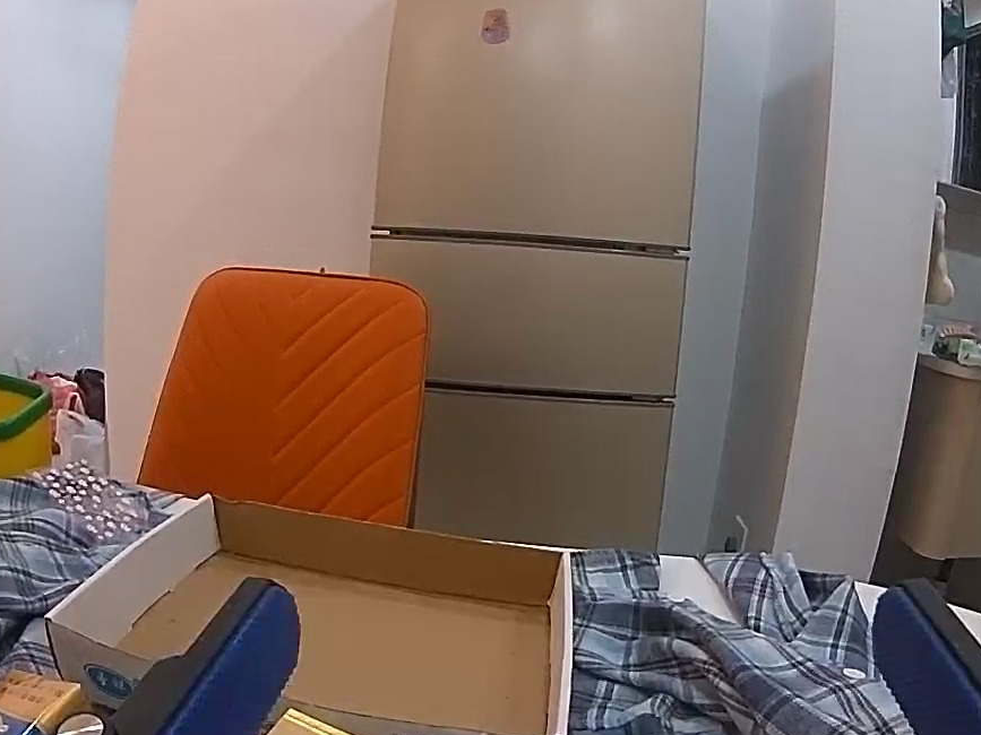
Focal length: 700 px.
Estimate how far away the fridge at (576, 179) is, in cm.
113.0
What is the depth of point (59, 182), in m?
2.466
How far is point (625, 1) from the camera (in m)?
1.016
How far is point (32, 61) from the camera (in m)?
2.090
